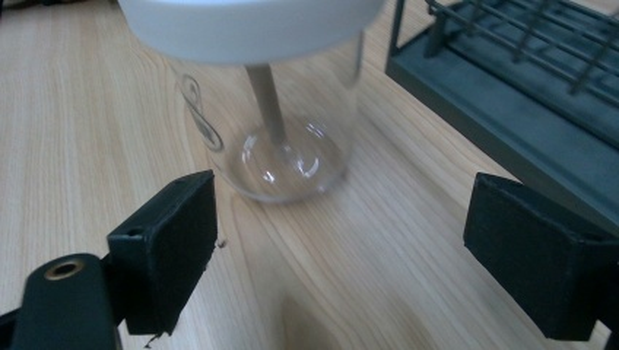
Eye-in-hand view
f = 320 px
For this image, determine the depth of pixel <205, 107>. That's 120 millimeters.
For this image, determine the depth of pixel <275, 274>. That's 137 millimeters.
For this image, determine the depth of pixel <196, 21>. That's 84 millimeters.
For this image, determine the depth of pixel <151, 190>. That's 168 millimeters.
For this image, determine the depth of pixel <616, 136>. That's 141 millimeters.
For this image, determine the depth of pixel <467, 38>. That's 194 millimeters.
